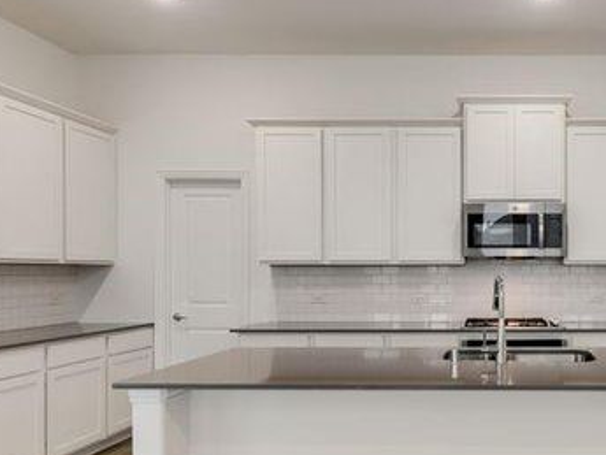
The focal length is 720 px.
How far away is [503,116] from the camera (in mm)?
5257

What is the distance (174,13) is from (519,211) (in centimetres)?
273

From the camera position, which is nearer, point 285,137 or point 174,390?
point 174,390

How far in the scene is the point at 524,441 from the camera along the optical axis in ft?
9.06

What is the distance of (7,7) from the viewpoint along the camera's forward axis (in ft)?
18.5

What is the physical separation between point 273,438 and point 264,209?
2870 mm

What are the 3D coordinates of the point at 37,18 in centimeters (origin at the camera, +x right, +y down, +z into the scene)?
(-173, -142, 579)

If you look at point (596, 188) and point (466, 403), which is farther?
point (596, 188)

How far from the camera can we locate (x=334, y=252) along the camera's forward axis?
18.4 ft

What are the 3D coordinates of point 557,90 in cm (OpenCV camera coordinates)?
(204, -111, 559)

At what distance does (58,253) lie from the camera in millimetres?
5763

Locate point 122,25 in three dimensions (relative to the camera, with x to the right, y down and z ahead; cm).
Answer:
(-119, -141, 577)

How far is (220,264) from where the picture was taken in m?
6.28

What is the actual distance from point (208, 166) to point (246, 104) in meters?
0.59

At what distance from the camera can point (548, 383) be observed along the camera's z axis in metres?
2.45

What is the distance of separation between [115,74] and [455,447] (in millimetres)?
4756

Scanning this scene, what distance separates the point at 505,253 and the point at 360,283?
125cm

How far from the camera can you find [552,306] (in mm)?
5452

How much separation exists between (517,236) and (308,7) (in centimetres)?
212

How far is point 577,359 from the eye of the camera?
3.17 meters

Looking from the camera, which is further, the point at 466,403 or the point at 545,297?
the point at 545,297
